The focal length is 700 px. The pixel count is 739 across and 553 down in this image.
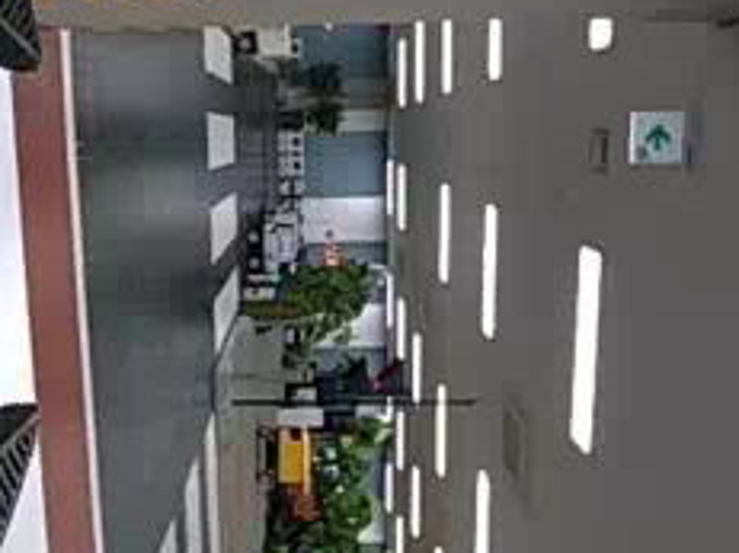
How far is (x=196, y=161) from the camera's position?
5.869 m

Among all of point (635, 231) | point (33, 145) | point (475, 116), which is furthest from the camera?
point (475, 116)

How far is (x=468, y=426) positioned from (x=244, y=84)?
16.904ft

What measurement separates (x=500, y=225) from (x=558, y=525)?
102.21 inches

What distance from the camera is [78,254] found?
303.6cm

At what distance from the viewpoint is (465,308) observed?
792.8 centimetres

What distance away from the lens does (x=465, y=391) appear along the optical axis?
7.968 meters

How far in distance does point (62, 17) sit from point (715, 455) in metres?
3.101

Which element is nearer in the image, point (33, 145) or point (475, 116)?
point (33, 145)

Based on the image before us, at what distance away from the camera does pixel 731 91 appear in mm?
2807

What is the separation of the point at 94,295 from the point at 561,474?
10.979 feet

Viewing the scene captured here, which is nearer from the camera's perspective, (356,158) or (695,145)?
(695,145)

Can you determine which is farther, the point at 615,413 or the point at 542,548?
the point at 542,548

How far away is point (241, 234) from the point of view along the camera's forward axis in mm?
8667

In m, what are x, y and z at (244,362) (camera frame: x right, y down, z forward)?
(-1.460, 0.997, 8.034)

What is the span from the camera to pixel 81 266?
3114 millimetres

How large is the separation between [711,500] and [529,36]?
3.638 metres

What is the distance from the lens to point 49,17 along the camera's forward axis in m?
2.332

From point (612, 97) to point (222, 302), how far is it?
448.3 centimetres

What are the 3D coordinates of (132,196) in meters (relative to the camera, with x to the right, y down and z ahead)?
(-1.388, -0.469, 3.939)

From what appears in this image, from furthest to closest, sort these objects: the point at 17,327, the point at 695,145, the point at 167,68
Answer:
the point at 167,68 → the point at 695,145 → the point at 17,327

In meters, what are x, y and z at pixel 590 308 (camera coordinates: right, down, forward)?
(1.301, 0.184, 4.257)

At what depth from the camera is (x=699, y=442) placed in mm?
3162
